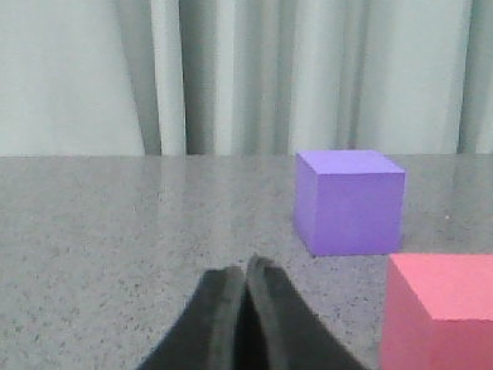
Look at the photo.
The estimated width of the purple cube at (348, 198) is 8 centimeters.
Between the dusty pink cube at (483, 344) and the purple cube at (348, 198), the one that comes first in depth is the dusty pink cube.
